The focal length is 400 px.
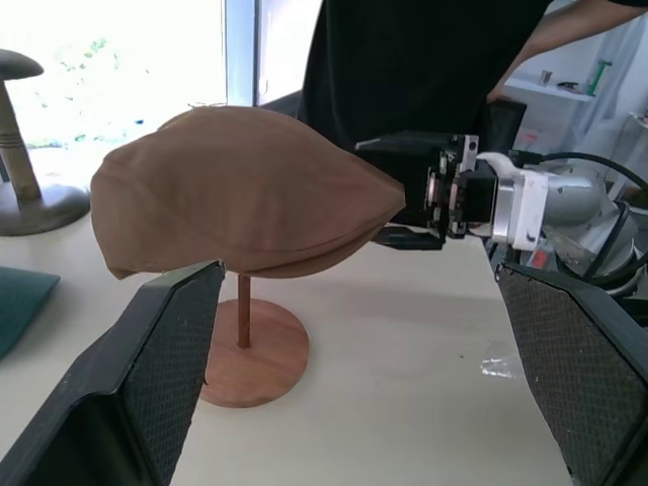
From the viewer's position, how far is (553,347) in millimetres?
79

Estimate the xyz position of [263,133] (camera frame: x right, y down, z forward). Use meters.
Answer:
(-0.041, -0.076, 0.265)

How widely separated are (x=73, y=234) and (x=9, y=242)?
0.240 ft

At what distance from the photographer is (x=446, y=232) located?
0.307 m

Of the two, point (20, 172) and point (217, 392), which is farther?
point (20, 172)

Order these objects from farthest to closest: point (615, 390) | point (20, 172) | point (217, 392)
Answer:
point (20, 172) → point (217, 392) → point (615, 390)

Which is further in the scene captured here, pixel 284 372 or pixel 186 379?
pixel 284 372

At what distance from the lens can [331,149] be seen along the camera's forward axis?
0.876ft

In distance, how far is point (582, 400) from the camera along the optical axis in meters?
0.070

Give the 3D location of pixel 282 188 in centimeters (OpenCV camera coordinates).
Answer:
(-2.6, -3.7, 25.2)

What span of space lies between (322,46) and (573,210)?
52.8cm

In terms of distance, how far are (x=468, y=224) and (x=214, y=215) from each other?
0.601 ft

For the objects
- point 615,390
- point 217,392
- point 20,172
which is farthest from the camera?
point 20,172

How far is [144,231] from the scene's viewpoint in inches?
9.90

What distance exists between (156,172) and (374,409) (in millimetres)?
287

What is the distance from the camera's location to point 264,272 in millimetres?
250

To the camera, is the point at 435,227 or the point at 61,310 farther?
the point at 61,310

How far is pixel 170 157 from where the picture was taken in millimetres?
252

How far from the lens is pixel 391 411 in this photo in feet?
1.257

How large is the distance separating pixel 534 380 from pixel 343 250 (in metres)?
0.171

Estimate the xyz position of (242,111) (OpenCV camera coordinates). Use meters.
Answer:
(-0.058, -0.095, 0.279)

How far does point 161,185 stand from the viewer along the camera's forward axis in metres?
0.249
